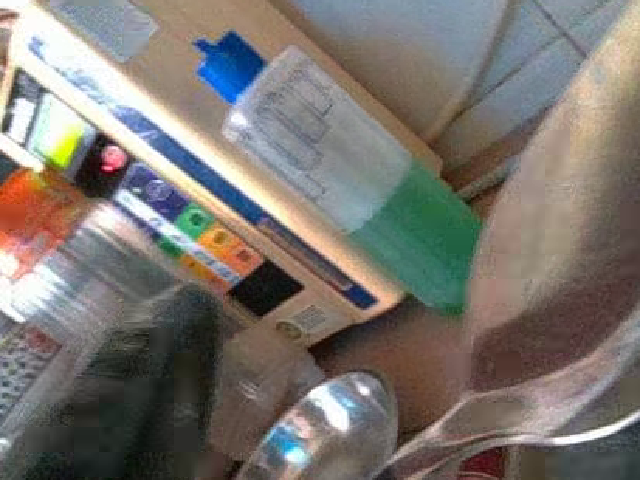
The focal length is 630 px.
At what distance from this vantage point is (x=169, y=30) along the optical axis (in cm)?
36.8

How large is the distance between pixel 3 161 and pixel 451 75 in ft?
1.10

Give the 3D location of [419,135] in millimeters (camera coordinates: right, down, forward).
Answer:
(79, -84, 507)

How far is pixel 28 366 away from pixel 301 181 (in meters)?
0.24

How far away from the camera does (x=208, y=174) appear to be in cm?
36.4

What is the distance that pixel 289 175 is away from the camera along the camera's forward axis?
1.080 feet

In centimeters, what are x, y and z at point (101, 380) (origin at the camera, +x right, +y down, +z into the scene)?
(-2.4, 1.6, 6.9)

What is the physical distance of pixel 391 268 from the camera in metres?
0.35

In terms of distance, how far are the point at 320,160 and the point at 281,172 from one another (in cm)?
2.4

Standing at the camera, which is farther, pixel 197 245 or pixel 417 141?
pixel 417 141

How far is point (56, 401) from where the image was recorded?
0.07 m

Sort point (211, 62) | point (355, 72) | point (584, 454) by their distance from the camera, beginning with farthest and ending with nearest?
point (355, 72) > point (211, 62) > point (584, 454)

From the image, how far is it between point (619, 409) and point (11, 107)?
40.9 cm

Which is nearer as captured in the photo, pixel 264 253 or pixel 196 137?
pixel 196 137

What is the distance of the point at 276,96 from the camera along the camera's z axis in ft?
1.02

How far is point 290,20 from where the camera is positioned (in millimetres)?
478

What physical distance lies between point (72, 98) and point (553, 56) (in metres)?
0.31

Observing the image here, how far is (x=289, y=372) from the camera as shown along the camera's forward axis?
42.8 cm

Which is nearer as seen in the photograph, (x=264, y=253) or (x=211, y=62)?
(x=211, y=62)

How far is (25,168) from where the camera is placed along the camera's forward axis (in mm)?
402

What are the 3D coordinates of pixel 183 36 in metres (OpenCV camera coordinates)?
(-0.080, -0.120, 0.373)

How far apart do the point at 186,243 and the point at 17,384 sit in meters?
0.15

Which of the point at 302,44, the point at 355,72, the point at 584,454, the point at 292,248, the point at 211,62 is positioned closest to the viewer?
the point at 584,454
